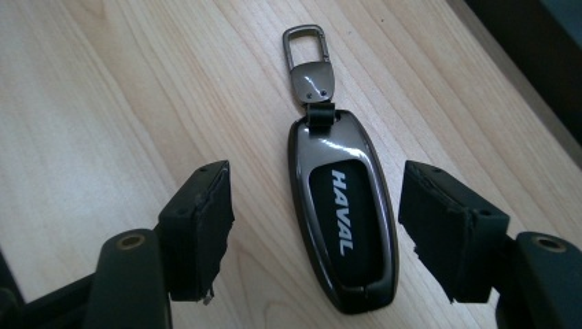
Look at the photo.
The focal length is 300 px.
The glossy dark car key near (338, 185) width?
About 1.5 in

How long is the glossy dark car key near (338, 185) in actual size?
About 5.4 in

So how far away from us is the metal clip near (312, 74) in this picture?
About 5.7 in

